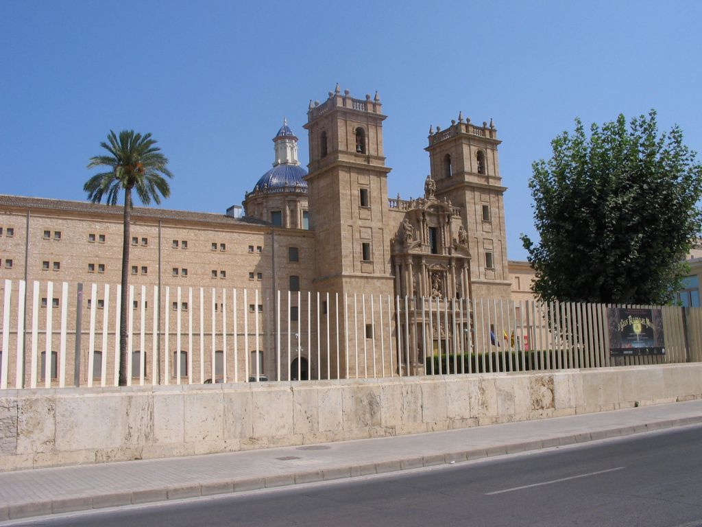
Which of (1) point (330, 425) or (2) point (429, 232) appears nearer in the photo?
(1) point (330, 425)

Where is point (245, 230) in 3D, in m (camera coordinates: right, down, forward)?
(-7.41, -2.29, 49.22)

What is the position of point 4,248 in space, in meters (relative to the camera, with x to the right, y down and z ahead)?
(-20.20, -0.90, 40.72)

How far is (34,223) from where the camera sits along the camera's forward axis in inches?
1654

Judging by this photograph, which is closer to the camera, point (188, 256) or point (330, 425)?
point (330, 425)

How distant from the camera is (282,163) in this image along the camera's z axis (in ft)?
242

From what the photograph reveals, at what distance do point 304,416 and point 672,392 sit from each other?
13.2m

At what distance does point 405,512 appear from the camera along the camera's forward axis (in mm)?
7570

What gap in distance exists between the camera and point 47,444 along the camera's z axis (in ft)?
35.1

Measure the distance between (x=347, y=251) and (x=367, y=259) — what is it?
69.9 inches

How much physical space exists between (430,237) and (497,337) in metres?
37.8

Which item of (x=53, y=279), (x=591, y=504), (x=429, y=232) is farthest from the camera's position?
(x=429, y=232)

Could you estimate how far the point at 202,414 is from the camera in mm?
12125

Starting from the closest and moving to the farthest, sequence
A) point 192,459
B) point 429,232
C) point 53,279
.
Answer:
point 192,459 → point 53,279 → point 429,232

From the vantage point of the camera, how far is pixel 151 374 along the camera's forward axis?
39.8ft

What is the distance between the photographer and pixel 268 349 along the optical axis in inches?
497

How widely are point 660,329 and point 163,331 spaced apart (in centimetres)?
1501

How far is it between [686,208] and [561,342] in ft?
31.7

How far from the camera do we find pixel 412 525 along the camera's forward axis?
688 cm

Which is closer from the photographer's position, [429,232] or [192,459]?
[192,459]

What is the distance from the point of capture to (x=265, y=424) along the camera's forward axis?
12.8m

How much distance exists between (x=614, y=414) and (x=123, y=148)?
25.6m

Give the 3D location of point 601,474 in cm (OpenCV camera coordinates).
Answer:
(347, 292, 966)
